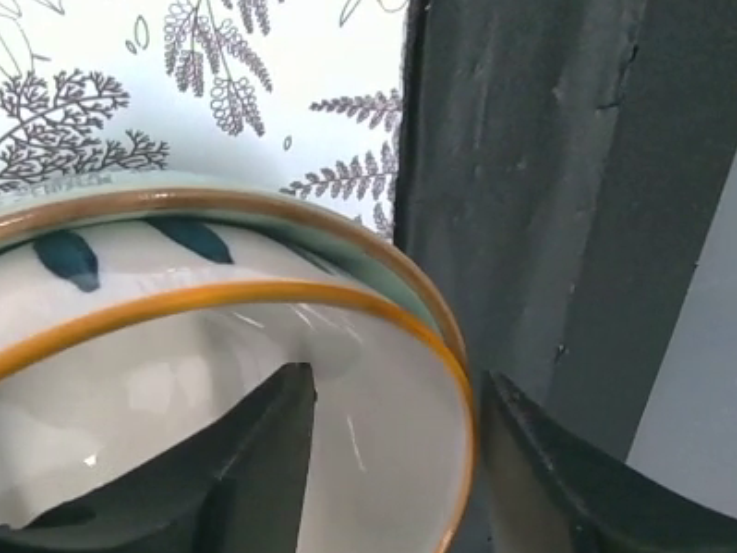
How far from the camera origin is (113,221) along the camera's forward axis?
0.382ft

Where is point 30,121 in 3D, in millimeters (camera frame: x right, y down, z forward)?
(-66, -30, 145)

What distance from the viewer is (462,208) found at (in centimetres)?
20.2

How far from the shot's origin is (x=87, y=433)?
0.562 ft

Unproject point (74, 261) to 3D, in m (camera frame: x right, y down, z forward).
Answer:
(-0.043, -0.002, 0.107)

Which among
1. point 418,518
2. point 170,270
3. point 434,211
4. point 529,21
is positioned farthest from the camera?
point 434,211

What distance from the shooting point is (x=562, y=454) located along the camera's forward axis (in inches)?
3.74

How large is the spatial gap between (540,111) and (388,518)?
11.2cm

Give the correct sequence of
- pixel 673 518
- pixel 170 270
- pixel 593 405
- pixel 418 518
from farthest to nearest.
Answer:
pixel 593 405, pixel 418 518, pixel 170 270, pixel 673 518

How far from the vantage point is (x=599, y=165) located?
0.695 ft

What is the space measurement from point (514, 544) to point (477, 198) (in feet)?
0.383

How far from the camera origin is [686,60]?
8.01 inches

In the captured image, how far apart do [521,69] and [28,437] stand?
0.148 meters

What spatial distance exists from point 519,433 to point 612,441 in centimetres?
21.5

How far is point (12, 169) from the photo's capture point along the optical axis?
14.8cm

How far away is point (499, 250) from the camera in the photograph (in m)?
0.215

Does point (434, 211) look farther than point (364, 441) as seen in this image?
Yes

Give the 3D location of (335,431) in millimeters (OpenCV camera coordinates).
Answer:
(-7, 35, 161)

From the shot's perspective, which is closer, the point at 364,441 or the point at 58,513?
the point at 58,513

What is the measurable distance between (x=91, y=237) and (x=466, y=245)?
0.120 m

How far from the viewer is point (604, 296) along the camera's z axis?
9.63 inches

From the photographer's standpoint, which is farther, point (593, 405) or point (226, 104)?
point (593, 405)

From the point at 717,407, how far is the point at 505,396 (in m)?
0.244
